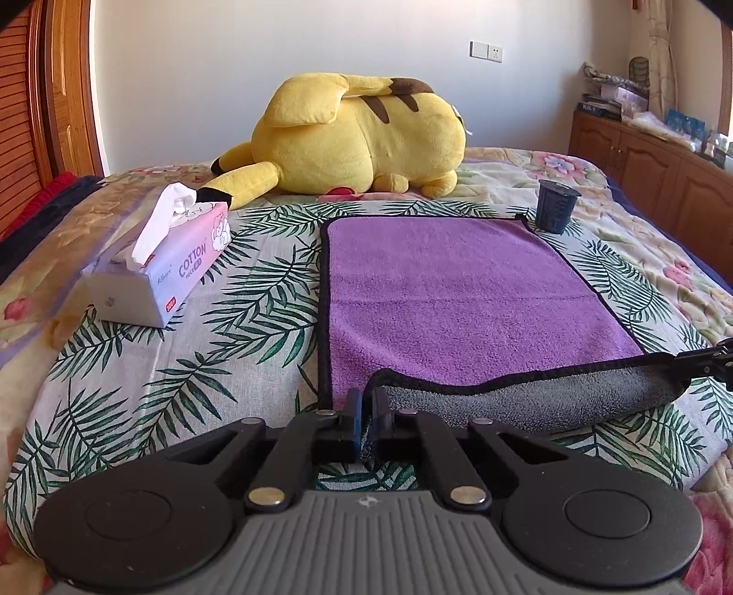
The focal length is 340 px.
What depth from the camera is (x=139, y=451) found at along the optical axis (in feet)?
0.507

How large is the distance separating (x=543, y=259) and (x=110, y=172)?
1895 millimetres

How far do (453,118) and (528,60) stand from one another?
1.289 metres

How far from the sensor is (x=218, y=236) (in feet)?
1.040

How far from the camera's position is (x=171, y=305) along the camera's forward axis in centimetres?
24.6

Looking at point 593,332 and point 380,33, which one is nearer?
point 593,332

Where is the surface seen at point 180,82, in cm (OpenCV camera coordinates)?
(-85.1, -105.2, 107.2)

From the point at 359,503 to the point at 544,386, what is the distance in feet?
0.582

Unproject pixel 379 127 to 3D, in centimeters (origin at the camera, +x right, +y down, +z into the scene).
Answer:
(1.3, -31.7, 50.6)

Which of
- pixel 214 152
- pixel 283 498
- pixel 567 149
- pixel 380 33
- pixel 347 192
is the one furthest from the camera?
pixel 567 149

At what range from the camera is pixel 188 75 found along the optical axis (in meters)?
1.062

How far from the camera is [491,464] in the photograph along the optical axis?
0.247ft

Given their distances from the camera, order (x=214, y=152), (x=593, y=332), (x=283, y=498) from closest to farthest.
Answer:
(x=283, y=498) → (x=593, y=332) → (x=214, y=152)

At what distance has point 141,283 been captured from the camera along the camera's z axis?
0.214 meters

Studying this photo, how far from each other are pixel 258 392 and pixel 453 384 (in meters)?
0.121

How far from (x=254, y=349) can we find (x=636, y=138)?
1.667 metres

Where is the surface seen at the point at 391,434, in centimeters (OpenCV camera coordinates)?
(0.6, 3.5, 9.8)

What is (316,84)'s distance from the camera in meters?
0.444

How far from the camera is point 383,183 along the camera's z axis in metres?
0.549

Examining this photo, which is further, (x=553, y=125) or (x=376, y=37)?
(x=553, y=125)

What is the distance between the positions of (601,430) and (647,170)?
58.17 inches

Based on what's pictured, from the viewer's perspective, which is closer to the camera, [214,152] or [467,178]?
[467,178]

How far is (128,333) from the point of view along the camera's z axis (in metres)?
0.233
